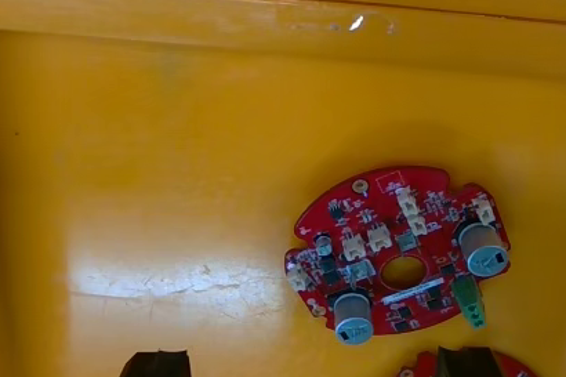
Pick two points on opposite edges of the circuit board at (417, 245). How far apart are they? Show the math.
Real size ≈ 9.2 cm
Edge pixels: (286, 273), (503, 227)
Size in the image = √((503 − 286)² + (273 − 227)²) = 222 px
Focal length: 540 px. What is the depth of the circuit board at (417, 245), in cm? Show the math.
Distance from the camera = focal length × real size ÷ size in the image = 540 × 9.2 ÷ 222 = 22.4 cm
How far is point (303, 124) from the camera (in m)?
0.219
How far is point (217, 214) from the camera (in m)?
0.234
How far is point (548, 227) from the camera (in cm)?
23.1
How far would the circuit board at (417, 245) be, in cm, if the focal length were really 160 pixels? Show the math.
Distance from the camera = focal length × real size ÷ size in the image = 160 × 9.2 ÷ 222 = 6.6 cm
